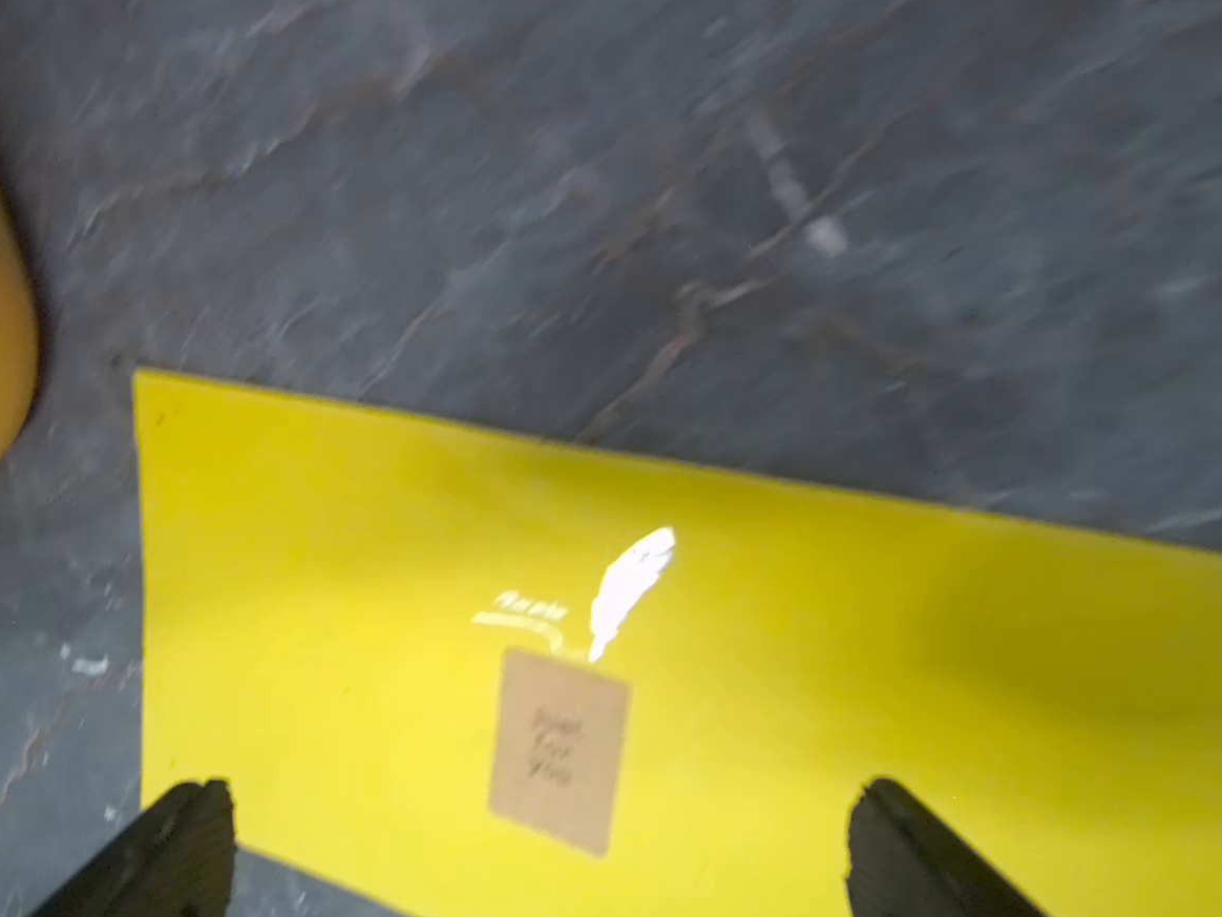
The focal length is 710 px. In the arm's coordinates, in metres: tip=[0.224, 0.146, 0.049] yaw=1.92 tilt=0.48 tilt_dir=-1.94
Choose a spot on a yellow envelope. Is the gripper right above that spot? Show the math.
Yellow envelope: at (1078, 683)
Going straight down, the gripper lands at: (625, 662)
Error right in the picture ~ 0.072 m
Error up in the picture ~ 0.010 m, ignoring height (the point only appears below the landing spot because of the viewpoint)
Picture right, in the arm's axes = (cos(yaw), sin(yaw)) = (cos(1.92), sin(1.92)) = (-0.342, 0.940)
Picture up, in the arm's axes = (-sin(yaw), cos(yaw)) = (-0.940, -0.342)
Move = error right * picture right + error up * picture up = 0.072 * (-0.342, 0.940) + 0.010 * (-0.940, -0.342) = (-0.034, 0.064) m
Goal = tip + move = (0.224, 0.146) + (-0.034, 0.064) = (0.190, 0.210) m
Length of the move = sqrt((-0.034)**2 + 0.064**2) = 0.072 m
Lined up (within 0.02 m)? 0.072 >= 0.02, so no
